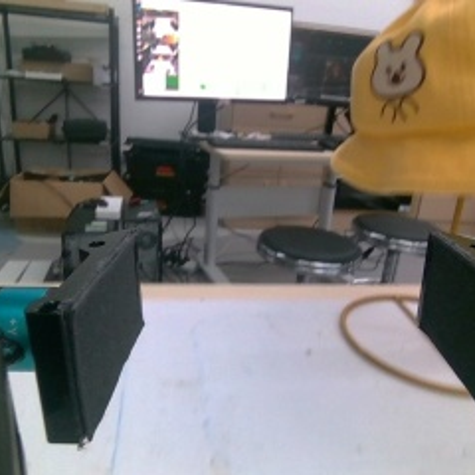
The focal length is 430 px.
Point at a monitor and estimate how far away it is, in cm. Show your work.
Location: (212, 44)
Opposite edges: (135, 50), (287, 50)
Apparent span = 287 − 135 = 152 px
Actual span ≈ 59.1 cm
Distance from the camera = focal length × actual span ÷ apparent span = 430 × 59.1 ÷ 152 = 167.2 cm
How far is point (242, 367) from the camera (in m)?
0.326
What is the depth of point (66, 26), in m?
2.747
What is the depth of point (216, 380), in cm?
30.9
